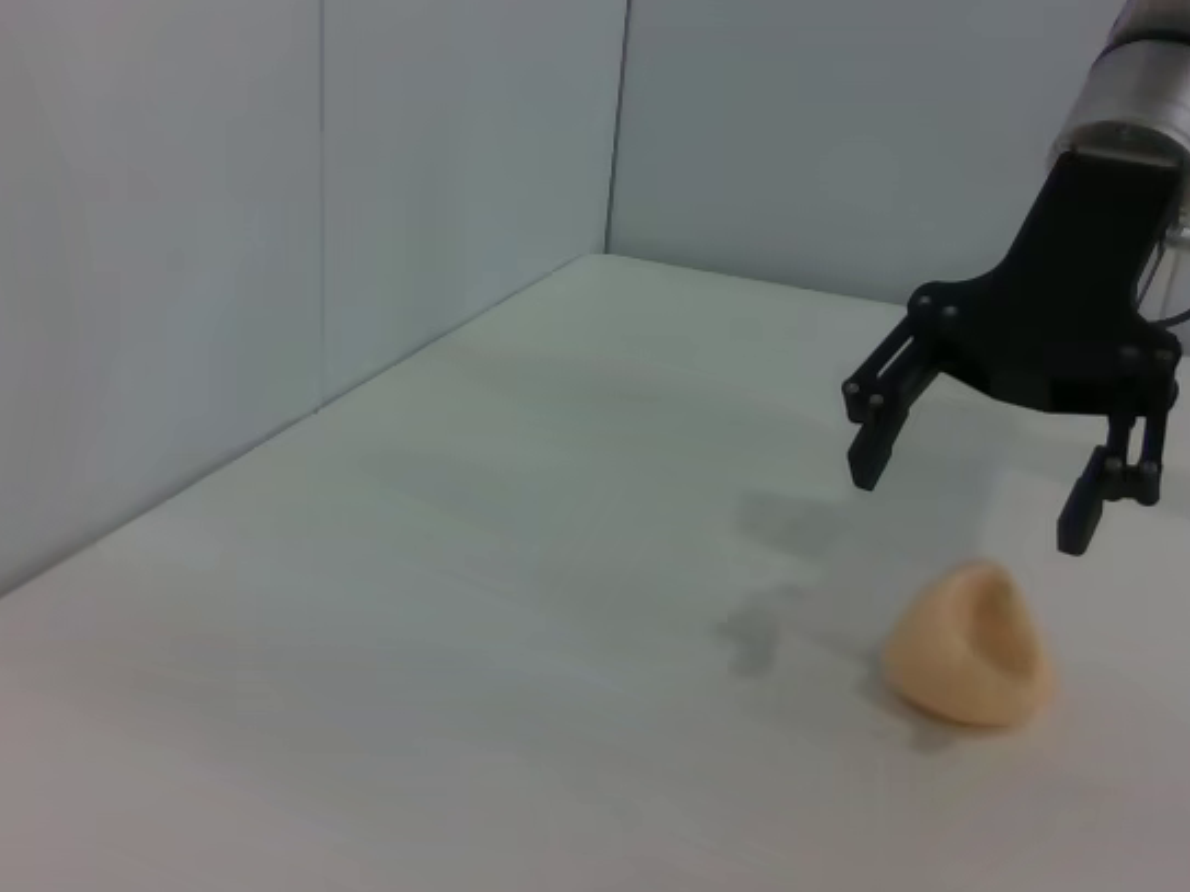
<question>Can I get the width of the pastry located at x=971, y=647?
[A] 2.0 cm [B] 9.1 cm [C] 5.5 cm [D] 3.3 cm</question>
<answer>C</answer>
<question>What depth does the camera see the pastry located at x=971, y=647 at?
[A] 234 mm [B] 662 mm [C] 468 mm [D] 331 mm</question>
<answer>C</answer>
